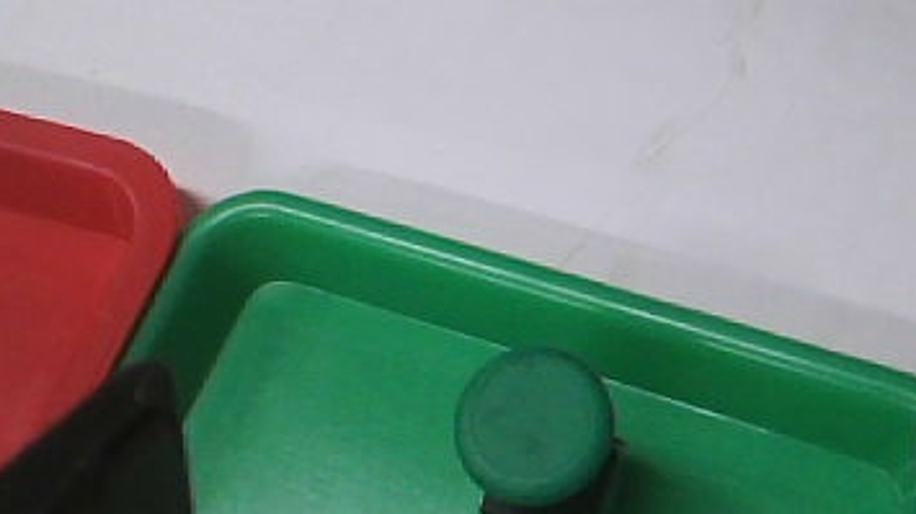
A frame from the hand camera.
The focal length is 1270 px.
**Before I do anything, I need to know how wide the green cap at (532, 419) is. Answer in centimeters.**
A gripper closing on the green cap at (532, 419) needs an opening of about 3.7 centimeters.

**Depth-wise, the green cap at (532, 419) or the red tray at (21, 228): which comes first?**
In the comparison between the green cap at (532, 419) and the red tray at (21, 228), the closer to the camera is the green cap.

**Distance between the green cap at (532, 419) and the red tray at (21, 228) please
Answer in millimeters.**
Straight-line distance, the green cap at (532, 419) to the red tray at (21, 228): 224 millimeters.

